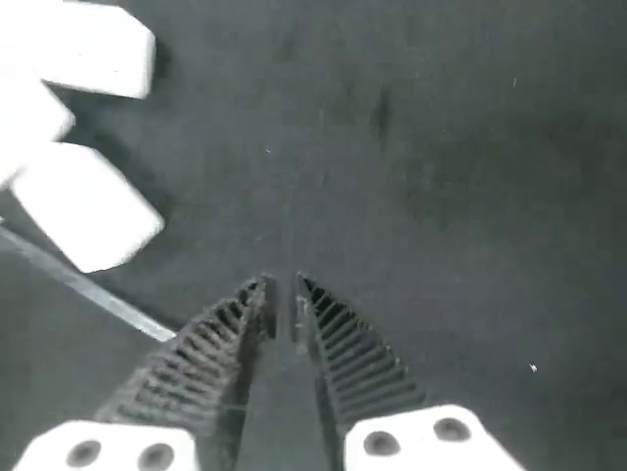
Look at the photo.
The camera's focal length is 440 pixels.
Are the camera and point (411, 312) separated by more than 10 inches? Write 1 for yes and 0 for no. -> 0
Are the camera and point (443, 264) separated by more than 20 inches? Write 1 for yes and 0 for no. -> 0
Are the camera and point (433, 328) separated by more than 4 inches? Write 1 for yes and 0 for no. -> 1
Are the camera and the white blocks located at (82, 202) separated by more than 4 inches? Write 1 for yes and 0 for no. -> 1
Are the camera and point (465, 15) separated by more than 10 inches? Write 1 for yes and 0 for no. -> 0
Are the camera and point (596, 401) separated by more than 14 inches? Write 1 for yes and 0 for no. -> 0
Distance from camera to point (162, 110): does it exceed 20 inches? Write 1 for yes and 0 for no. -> 0
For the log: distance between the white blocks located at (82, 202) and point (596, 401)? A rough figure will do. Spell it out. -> ten inches
